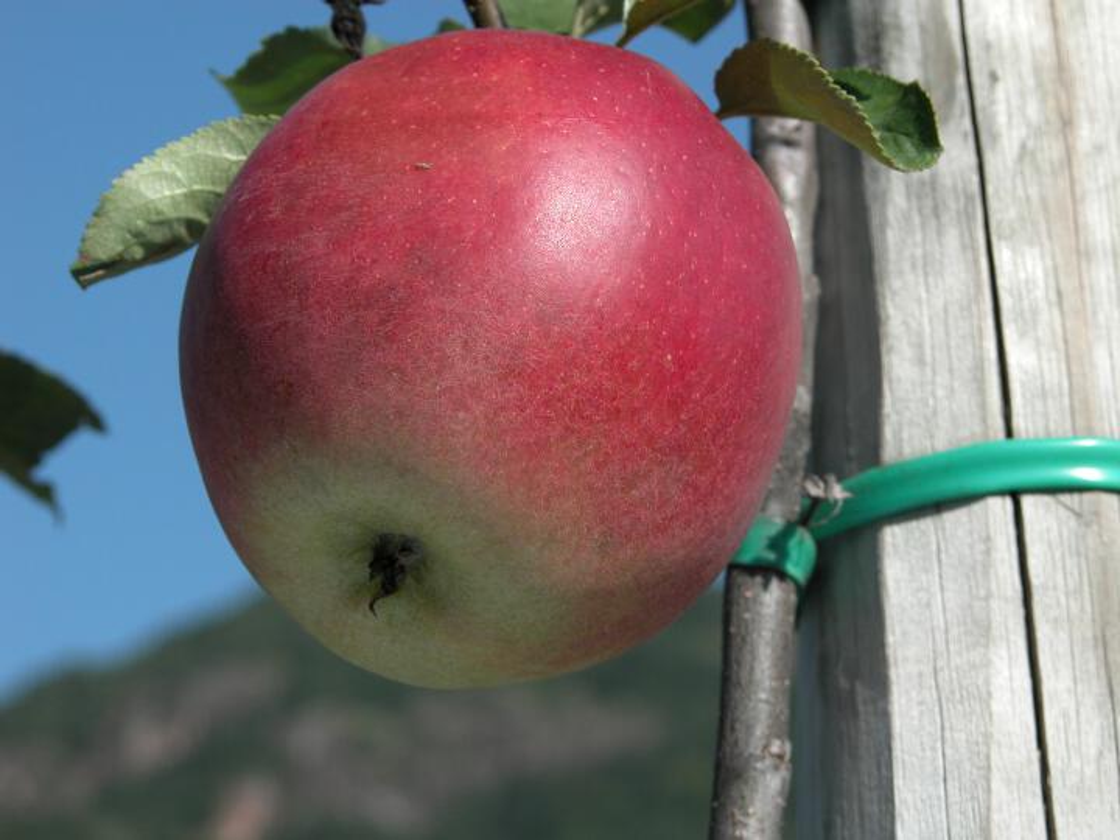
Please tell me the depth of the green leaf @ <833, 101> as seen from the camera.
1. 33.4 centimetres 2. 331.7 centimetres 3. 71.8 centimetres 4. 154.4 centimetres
1

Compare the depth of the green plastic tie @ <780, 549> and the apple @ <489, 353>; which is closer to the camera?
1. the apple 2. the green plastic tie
1

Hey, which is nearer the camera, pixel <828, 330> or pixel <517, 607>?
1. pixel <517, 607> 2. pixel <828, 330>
1

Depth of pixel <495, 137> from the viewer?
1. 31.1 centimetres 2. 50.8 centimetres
1

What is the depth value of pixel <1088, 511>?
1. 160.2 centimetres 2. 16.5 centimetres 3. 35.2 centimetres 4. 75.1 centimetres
3

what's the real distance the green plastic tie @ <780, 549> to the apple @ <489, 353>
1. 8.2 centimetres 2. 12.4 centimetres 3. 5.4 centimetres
1

